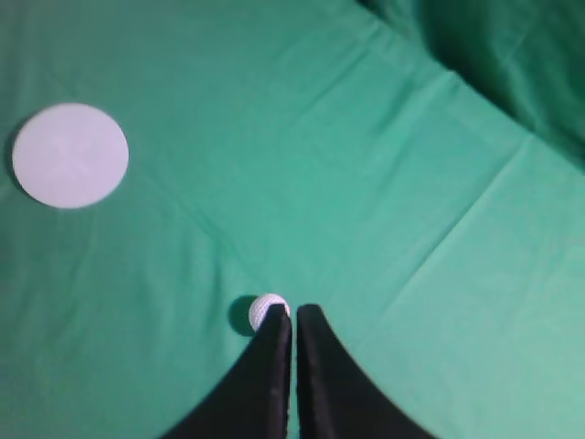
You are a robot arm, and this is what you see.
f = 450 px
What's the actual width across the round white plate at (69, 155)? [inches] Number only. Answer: 5
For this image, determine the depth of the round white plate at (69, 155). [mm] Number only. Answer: 533
